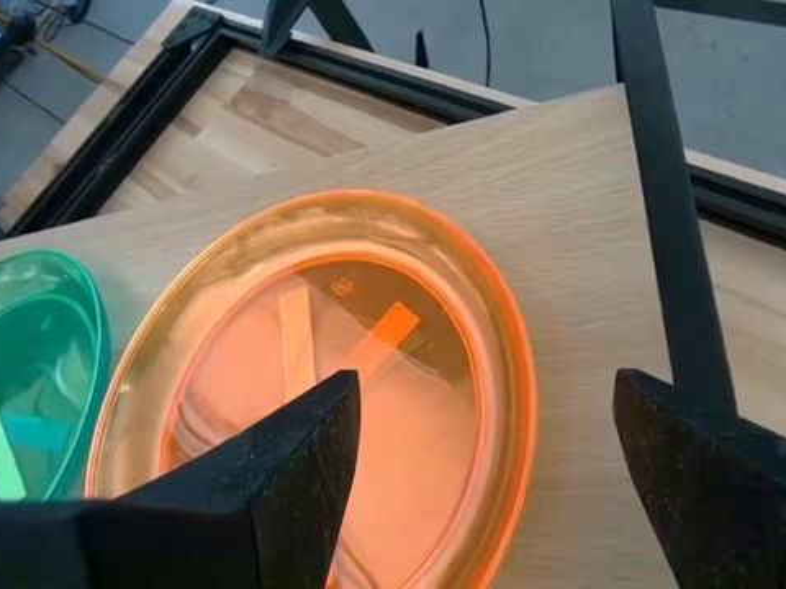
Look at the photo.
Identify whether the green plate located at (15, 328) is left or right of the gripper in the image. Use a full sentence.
To reach the green plate located at (15, 328), the hand has to go left.
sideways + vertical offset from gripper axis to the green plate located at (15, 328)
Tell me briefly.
The gripper should go 21.9 cm left and 4.8 cm down.
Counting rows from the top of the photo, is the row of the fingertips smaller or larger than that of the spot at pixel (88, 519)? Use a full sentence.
The row number is smaller for the fingertips.
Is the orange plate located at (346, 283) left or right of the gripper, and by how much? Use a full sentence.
The left-right offset of the orange plate located at (346, 283) with respect to the end effector is 4.6 cm left.
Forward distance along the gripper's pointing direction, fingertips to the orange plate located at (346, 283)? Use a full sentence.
The forward distance from the fingertips along the gripper's axis to the orange plate located at (346, 283) is 8.9 cm.
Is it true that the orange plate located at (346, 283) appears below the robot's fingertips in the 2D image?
No.
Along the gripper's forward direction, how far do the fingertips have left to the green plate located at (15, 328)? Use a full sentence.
The along-axis distance from the fingertips to the green plate located at (15, 328) works out to 13.7 cm.
